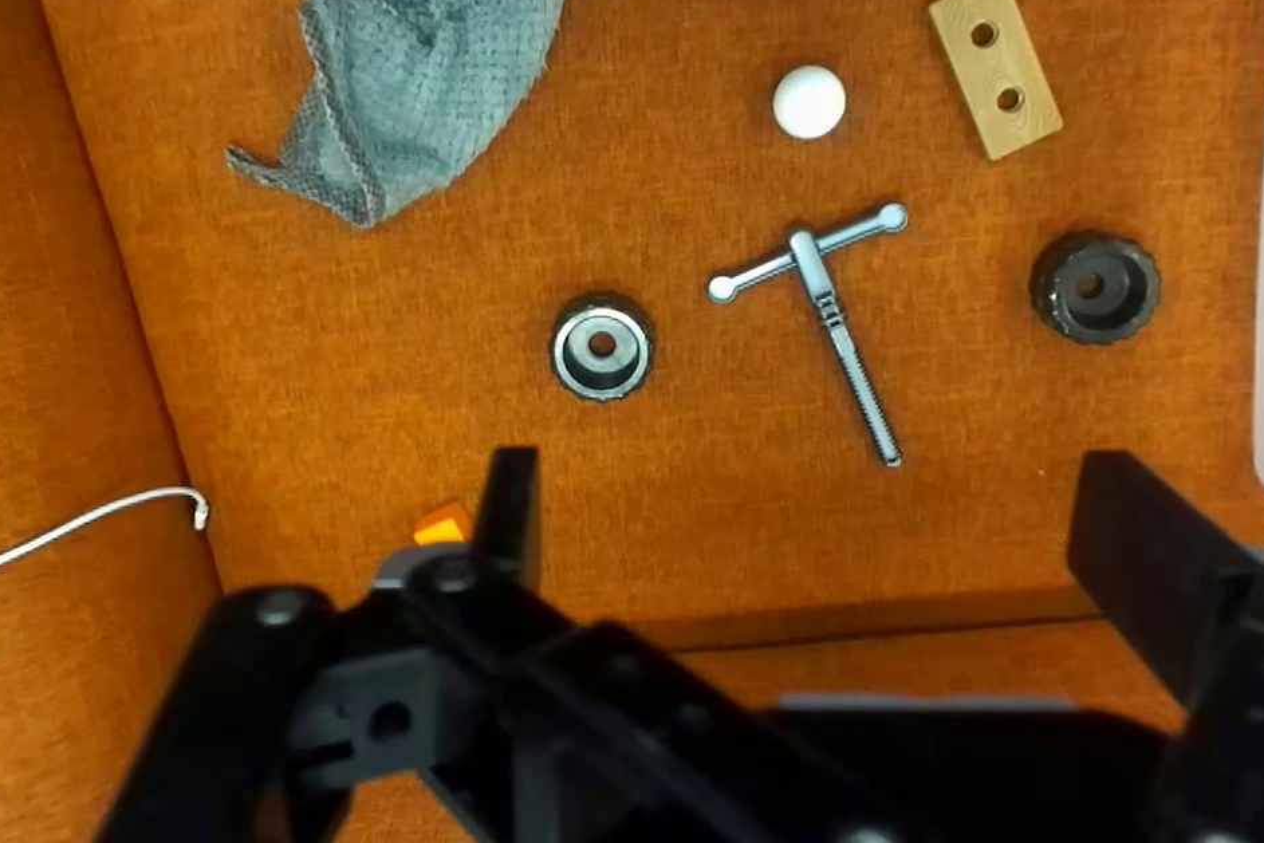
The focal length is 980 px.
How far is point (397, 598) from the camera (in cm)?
11.4
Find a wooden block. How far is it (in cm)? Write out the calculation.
Pixel: (977, 16)
Edge pixels: (958, 80), (1034, 50)
Apparent span = √((1034 - 958)² + (80 - 50)²) = 82 px
True span ≈ 4.1 cm
Distance from the camera = focal length · true span / apparent span = 980 · 4.1 / 82 = 49.0 cm
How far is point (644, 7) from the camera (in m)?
0.515
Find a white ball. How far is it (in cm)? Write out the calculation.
Pixel: (810, 90)
Edge pixels: (809, 66), (809, 138)
Apparent span = 138 - 66 = 72 px
True span ≈ 3.6 cm
Distance from the camera = focal length · true span / apparent span = 980 · 3.6 / 72 = 49.0 cm
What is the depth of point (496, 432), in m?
0.583
